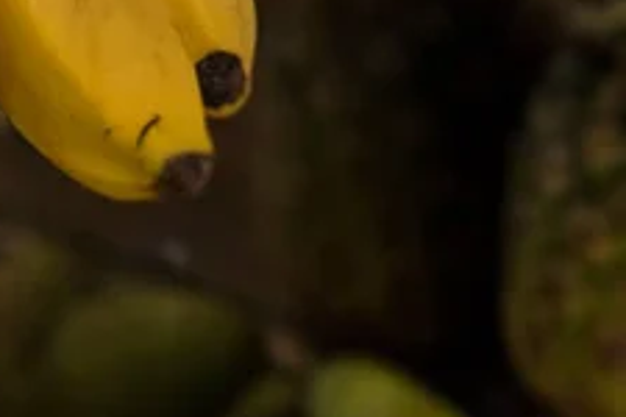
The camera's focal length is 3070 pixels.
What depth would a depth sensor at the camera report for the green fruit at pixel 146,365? 46.1 inches
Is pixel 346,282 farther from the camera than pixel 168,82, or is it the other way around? Pixel 346,282
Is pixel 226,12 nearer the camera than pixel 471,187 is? Yep
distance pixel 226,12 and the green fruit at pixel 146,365 21.9 inches
